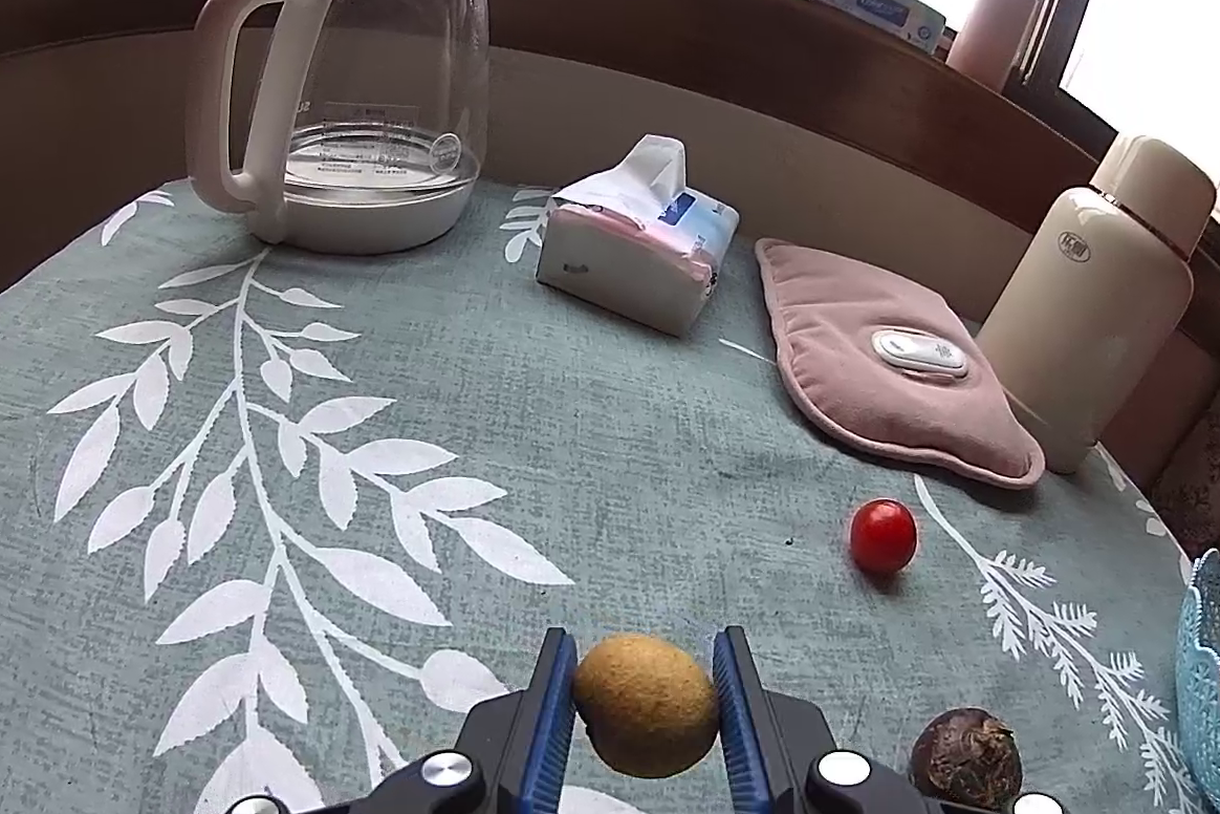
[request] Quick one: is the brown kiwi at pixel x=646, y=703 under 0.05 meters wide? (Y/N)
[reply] Y
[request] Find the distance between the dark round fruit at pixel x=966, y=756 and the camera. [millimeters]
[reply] Roughly 169 millimeters.
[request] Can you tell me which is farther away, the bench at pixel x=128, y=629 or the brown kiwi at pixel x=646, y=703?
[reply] The bench sits farther back.
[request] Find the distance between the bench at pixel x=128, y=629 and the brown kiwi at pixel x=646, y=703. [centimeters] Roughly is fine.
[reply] 15 centimeters or so.
